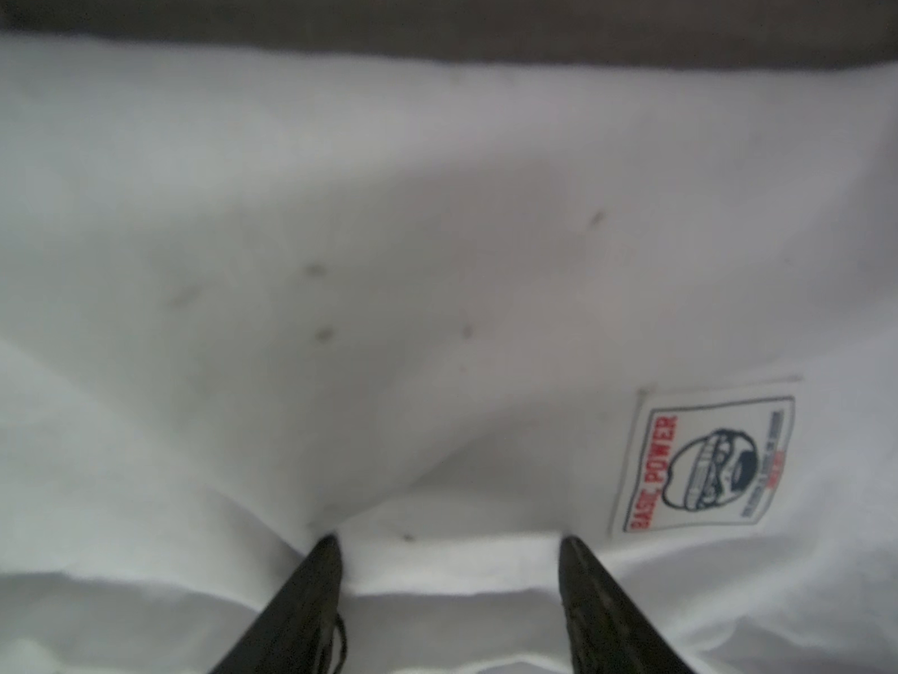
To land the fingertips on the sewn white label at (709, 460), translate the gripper 0.057m to the right, 0.024m up and 0.005m forward.
